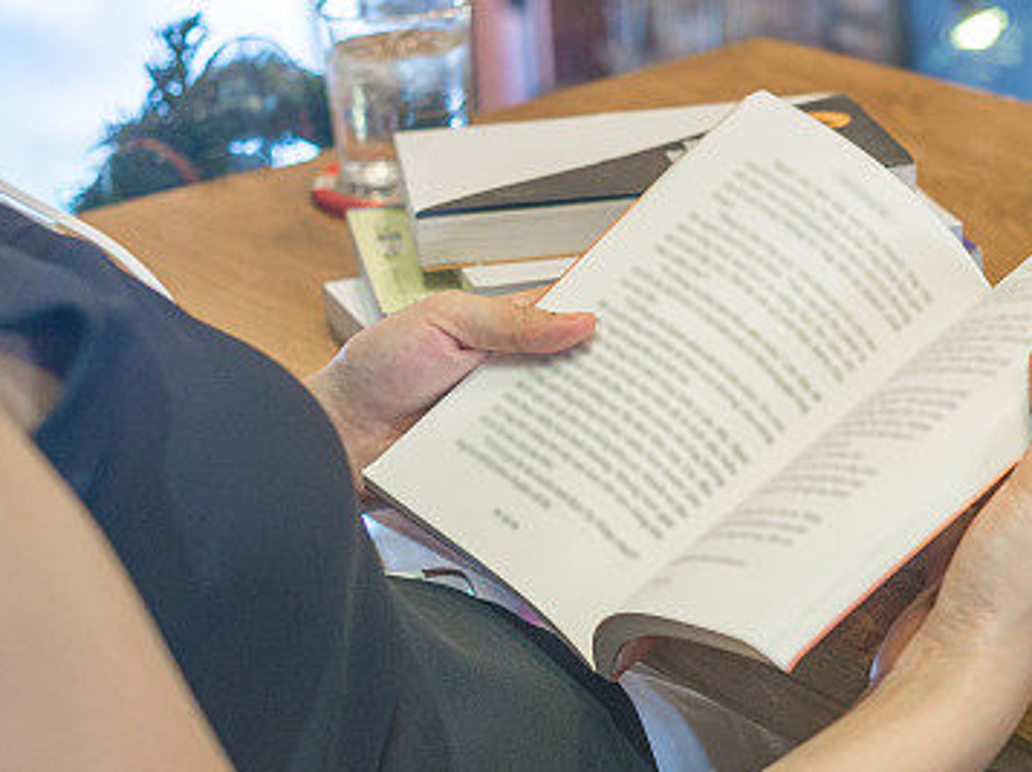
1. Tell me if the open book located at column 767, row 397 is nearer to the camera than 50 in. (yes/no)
yes
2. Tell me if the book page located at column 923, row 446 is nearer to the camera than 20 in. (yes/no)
no
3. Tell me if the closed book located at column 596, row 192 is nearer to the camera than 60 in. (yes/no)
yes
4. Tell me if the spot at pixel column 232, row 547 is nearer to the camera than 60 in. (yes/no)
yes
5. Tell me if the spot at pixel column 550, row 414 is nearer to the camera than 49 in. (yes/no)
yes
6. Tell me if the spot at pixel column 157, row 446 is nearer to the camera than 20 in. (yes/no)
no
